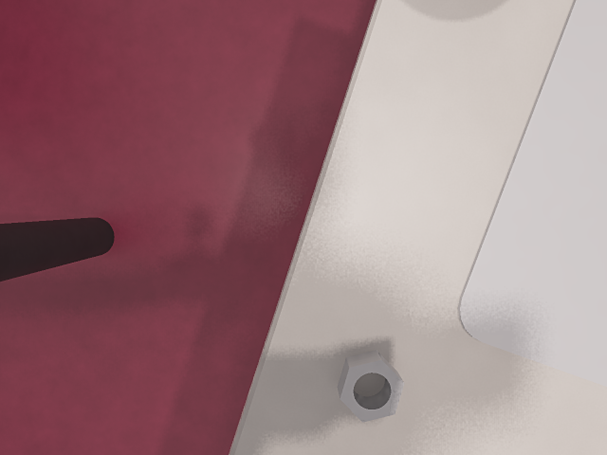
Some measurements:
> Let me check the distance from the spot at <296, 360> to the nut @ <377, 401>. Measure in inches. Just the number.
1.6
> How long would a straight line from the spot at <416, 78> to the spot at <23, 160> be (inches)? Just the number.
42.3
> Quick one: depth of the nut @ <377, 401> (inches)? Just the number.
8.1
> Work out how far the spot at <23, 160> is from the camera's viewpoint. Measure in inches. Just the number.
40.2
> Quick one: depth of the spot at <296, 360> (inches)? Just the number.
8.3
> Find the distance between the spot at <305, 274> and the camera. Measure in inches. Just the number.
8.2
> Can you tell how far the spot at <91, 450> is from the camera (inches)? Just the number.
41.7
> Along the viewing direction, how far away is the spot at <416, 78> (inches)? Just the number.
8.1
